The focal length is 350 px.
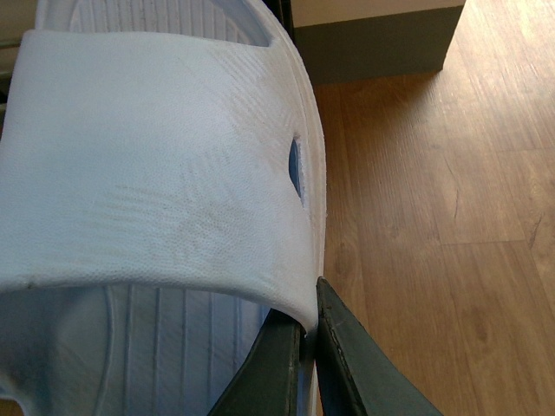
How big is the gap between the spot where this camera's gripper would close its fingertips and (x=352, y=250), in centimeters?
43.3

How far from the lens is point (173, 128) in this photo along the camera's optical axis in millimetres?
77

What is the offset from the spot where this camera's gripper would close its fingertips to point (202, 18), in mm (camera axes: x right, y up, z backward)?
(-34, 89, -17)

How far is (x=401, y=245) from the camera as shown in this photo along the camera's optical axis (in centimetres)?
51.5

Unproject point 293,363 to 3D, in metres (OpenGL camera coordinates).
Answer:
(0.003, -0.029, -0.065)

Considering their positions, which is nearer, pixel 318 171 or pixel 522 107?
pixel 318 171

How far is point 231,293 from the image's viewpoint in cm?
6.9

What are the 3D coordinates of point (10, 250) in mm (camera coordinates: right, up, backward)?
(-49, -7, -63)

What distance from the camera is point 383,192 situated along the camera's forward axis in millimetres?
553

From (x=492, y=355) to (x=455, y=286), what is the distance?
0.095m

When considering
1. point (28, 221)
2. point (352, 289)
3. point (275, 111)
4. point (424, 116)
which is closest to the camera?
point (28, 221)

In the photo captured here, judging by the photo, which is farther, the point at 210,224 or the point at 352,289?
the point at 352,289

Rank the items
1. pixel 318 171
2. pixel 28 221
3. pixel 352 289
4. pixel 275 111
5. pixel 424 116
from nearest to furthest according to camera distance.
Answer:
pixel 28 221
pixel 275 111
pixel 318 171
pixel 352 289
pixel 424 116

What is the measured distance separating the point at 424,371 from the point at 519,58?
23.58 inches

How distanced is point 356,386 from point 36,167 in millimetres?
78

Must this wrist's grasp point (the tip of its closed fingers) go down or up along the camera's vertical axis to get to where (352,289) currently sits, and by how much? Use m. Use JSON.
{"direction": "down", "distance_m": 0.089}

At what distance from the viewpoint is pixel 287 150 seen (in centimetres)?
9.4

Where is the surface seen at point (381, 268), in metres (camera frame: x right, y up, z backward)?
(0.152, -0.082, -0.503)

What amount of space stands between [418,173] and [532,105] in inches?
9.72

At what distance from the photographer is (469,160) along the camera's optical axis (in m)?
0.562

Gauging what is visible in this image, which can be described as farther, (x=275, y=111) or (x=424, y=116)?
(x=424, y=116)

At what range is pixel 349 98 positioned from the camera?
650mm

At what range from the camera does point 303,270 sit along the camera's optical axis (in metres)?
0.082

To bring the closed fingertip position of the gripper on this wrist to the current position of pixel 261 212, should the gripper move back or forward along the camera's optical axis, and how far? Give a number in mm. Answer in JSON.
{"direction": "back", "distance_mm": 23}

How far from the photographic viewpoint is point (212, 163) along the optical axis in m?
0.076

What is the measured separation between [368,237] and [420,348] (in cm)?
16.7
